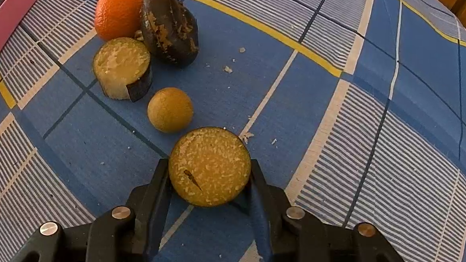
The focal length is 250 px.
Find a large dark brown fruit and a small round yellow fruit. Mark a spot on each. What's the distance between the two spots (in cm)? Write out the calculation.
Large dark brown fruit: at (169, 28), depth ≈ 12.2 cm
Small round yellow fruit: at (169, 111), depth ≈ 12.0 cm
Gap across the image ≈ 4.3 cm
Depth gap = 12.2 - 12.0 = 0.2 cm
Straight-line distance = sqrt(gap across the image^2 + depth gap^2) = sqrt(4.3^2 + 0.2^2) = 4.3 cm
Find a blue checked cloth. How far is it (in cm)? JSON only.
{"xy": [366, 104], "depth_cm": 13.8}
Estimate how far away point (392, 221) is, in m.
0.103
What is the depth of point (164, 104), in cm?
12.0
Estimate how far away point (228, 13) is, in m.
0.174
